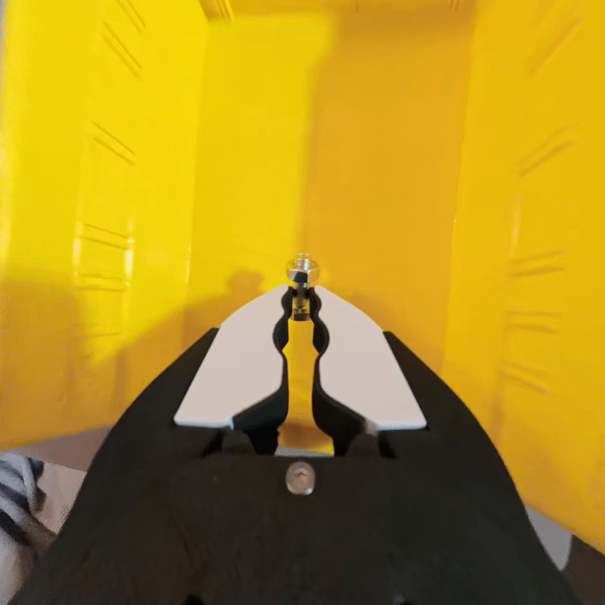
Which is at less depth: the point at 554,290 or the point at 107,311?
=> The point at 554,290
Between the point at 373,383 and the point at 581,578, how much farther out is the latter? I need it in inches.
=> 4 inches
Please tell me the depth of the point at 400,269 as seen from the camera. I need it in inches.
=> 7 inches
